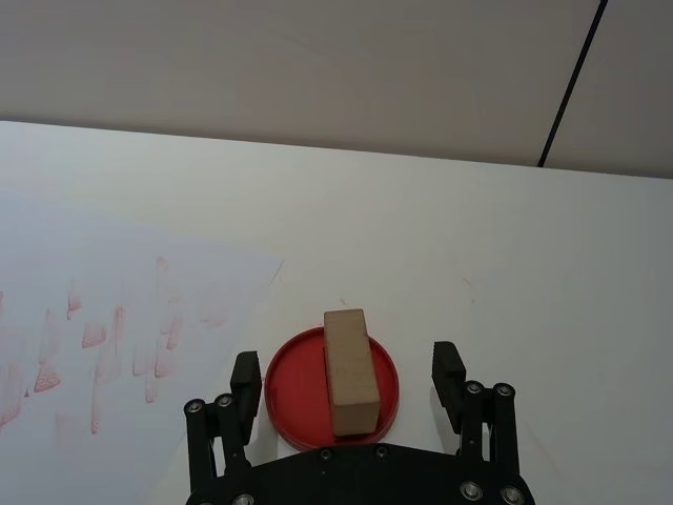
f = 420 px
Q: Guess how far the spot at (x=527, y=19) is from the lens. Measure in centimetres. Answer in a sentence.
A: The spot at (x=527, y=19) is at a depth of 27.7 cm.
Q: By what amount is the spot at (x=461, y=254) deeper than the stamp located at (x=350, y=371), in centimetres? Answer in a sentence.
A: The distance from the camera to the spot at (x=461, y=254) exceeds that to the stamp located at (x=350, y=371) by 10.8 cm.
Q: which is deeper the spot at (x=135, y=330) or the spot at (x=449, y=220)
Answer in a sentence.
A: Ranking the spot at (x=135, y=330) and the spot at (x=449, y=220) by depth, the farther comes out as the spot at (x=449, y=220).
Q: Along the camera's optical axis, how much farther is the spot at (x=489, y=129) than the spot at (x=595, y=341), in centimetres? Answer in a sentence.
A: The spot at (x=489, y=129) sits deeper in the scene than the spot at (x=595, y=341), by 10.1 cm.
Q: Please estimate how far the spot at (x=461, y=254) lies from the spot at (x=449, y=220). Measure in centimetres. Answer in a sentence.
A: The distance of the spot at (x=461, y=254) from the spot at (x=449, y=220) is about 3.2 cm.
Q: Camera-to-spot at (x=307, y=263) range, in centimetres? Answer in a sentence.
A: The estimated depth of the spot at (x=307, y=263) from the camera is 28.0 cm.
